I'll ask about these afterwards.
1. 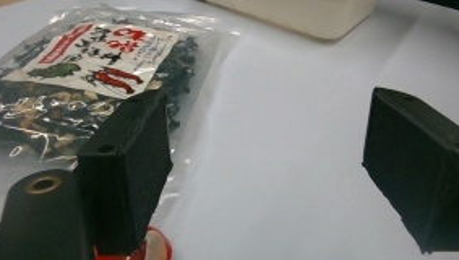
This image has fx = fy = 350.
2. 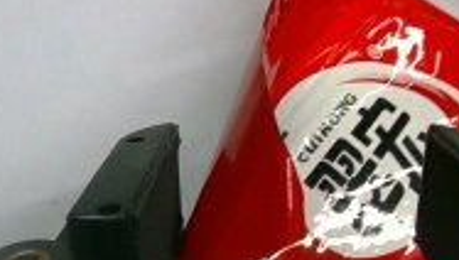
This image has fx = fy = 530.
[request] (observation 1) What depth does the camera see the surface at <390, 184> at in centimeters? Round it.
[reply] 9 cm
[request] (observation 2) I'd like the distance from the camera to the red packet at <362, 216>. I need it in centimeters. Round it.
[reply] 13 cm
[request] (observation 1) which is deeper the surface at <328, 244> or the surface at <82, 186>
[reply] The surface at <328, 244>
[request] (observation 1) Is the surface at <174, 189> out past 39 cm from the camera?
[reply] No
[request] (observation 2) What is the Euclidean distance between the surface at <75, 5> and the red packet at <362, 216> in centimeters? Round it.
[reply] 10 cm
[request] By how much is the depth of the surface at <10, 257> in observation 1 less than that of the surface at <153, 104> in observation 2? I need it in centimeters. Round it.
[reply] 9 cm
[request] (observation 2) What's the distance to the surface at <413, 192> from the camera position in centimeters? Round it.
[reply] 14 cm
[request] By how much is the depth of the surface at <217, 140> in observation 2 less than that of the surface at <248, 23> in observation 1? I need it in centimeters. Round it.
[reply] 27 cm
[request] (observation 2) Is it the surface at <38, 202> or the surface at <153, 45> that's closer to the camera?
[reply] The surface at <38, 202>
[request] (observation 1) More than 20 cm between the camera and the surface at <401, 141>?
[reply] No
